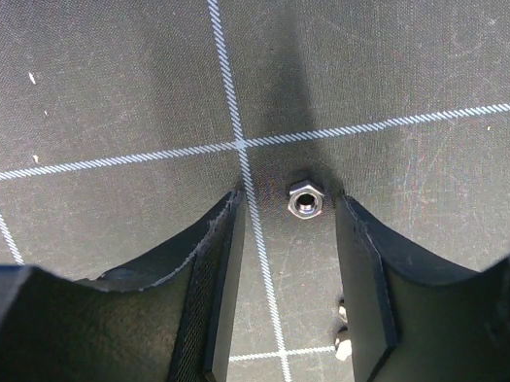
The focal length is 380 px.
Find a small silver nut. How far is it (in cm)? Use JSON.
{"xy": [307, 195], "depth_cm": 15.2}
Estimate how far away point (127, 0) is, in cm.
12.5
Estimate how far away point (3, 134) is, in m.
0.142
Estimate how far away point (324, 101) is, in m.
0.138
